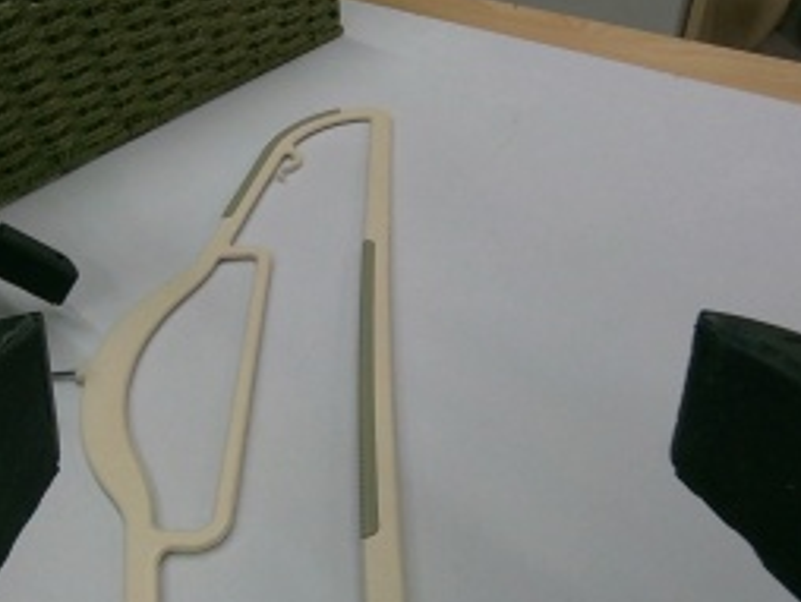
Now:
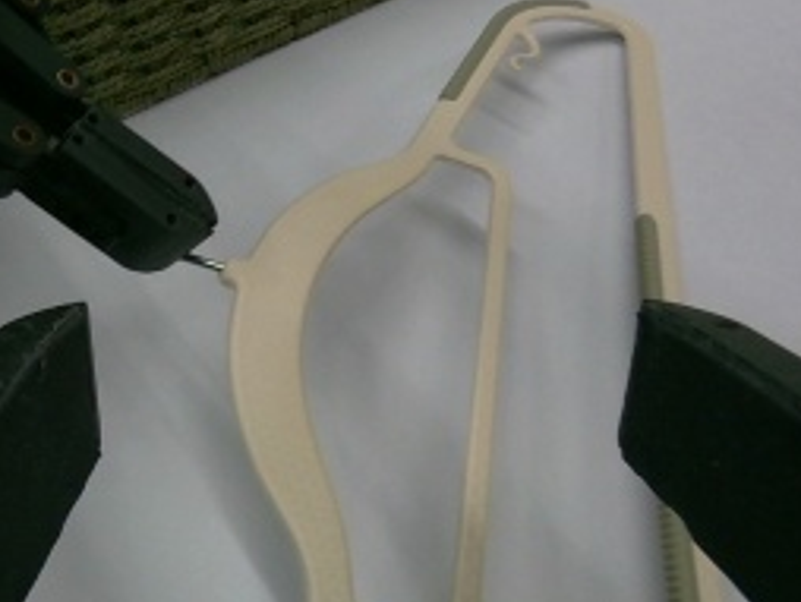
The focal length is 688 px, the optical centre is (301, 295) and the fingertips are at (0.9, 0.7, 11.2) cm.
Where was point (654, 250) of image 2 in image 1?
[371, 260]
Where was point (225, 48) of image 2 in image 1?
[73, 150]
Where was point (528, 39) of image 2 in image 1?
[293, 154]
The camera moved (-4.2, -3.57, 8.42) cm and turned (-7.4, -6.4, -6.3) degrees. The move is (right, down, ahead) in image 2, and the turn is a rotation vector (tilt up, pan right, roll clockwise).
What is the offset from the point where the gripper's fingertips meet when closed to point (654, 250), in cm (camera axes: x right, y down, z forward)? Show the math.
Match in image 1: (371, 260)
Lens distortion: small
With the camera's turn undone = (371, 260) rotated by (7.4, 6.4, 6.3) degrees = (460, 181)
Parallax in x = 460 − 654 = -194 px
Pixels from centre = 460 − 301 = 159 px
Depth = (focal length × move right − pixels from centre × move ahead) / parallax = (688 × (-4.2) − 159 × 8.42) / (-194) = (-2889.6 − 1338.78) / (-194) = -4228.38 / (-194) = 21.8 cm
Right of the camera = (x − centre x) × depth / focal length = (654 − 301) × 21.8 / 688 = 11.2 cm
Down from the camera = (y − centre y) × depth / focal length = (250 − 295) × 21.8 / 688 = -1.4 cm
From the fingertips = (right, down, depth) − fingertips = (11.2, -1.4, 21.8) − (0.9, 0.7, 11.2) = (10.3, -2.1, 10.6) cm
Is that point where the fingertips would close? no
